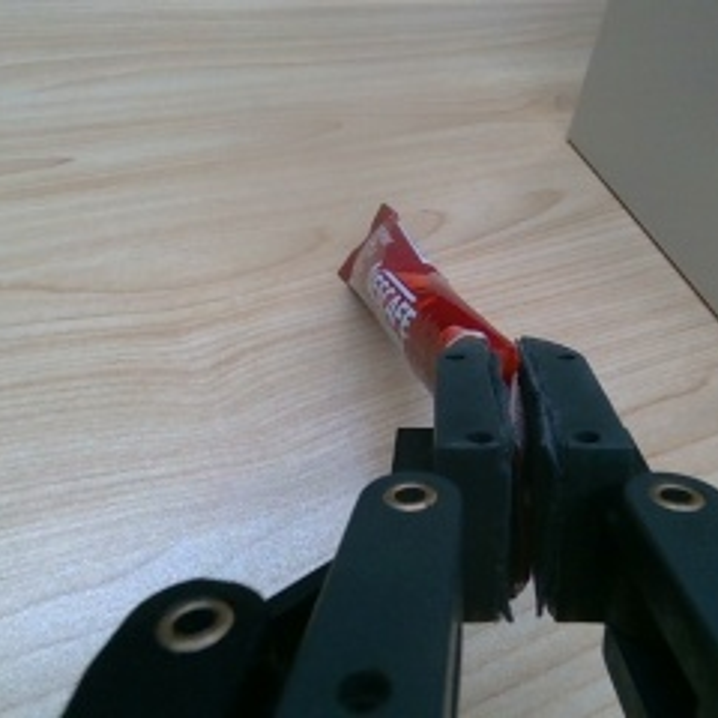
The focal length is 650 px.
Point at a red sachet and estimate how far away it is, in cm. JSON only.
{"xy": [402, 288], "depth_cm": 16.2}
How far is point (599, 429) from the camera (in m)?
0.082
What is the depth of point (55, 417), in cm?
16.3
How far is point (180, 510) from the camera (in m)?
0.153
